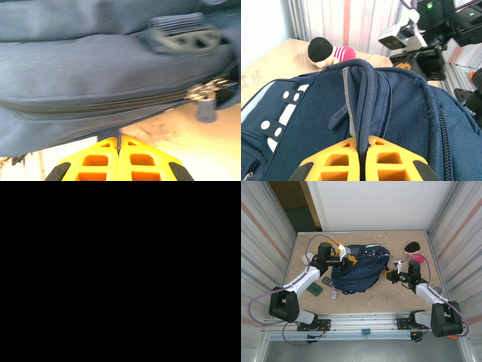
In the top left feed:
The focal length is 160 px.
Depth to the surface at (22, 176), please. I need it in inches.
The surface at (22, 176) sits about 15.1 in away.
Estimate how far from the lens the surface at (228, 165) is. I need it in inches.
Close to 6.8 in.
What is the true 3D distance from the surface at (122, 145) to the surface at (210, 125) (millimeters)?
Approximately 173 mm.
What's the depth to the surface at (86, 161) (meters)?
About 0.068 m.
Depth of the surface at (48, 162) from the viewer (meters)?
Depth: 0.353 m.
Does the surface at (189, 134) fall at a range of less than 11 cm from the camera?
nope
